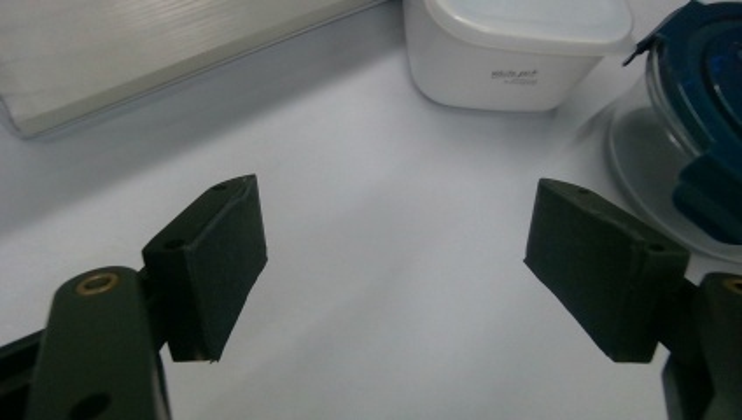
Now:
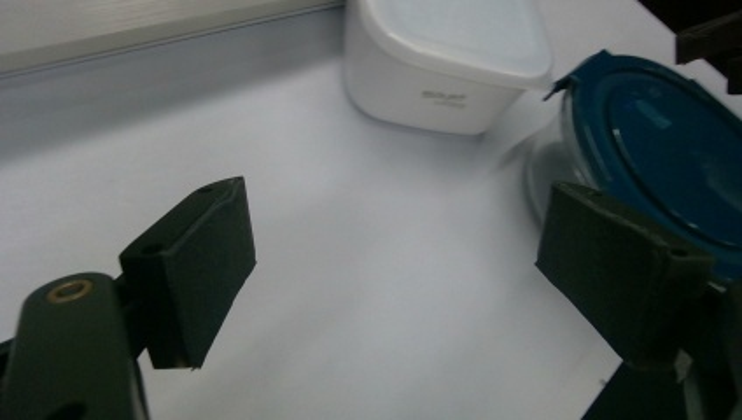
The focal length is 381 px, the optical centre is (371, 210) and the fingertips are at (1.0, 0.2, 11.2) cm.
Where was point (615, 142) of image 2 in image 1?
[716, 99]
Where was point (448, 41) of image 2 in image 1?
[517, 16]
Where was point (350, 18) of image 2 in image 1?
[410, 7]
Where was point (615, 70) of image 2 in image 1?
[709, 21]
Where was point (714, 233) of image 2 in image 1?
out of view
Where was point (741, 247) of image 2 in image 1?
out of view
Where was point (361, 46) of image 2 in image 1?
[424, 34]
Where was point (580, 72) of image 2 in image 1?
[666, 29]
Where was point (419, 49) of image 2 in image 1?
[485, 29]
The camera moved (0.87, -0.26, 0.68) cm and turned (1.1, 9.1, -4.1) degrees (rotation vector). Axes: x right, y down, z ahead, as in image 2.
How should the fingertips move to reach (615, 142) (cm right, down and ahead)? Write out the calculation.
In image 1: (716, 99)
Lens distortion: small
Without the rotation = (716, 99) rotated by (-1.1, -9.1, 4.1) degrees = (623, 139)
Disparity in x = 623 - 615 = 8 px, too small to triangulate
Depth by eye ≈ 18.8 cm
Right of the camera ≈ 12.2 cm
Down from the camera ≈ -3.4 cm
Offset = (right, down, depth) - fingertips = (12.2, -3.4, 18.8) - (1.0, 0.2, 11.2) = (11.2, -3.6, 7.6) cm
Between the fingers? no
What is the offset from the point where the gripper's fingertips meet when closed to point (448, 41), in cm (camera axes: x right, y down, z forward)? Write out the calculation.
In image 1: (517, 16)
Lens distortion: small, but the point shifts too little to triangulate reliably
Depth by eye ≈ 19.2 cm
Right of the camera = (x - centre x) * depth / focal length = (448 - 371) * 19.2 / 381 = 3.9 cm
Down from the camera = (y - centre y) * depth / focal length = (41 - 210) * 19.2 / 381 = -8.5 cm
Offset = (right, down, depth) - fingertips = (3.9, -8.5, 19.2) - (1.0, 0.2, 11.2) = (2.9, -8.7, 8.0) cm
Between the fingers? no
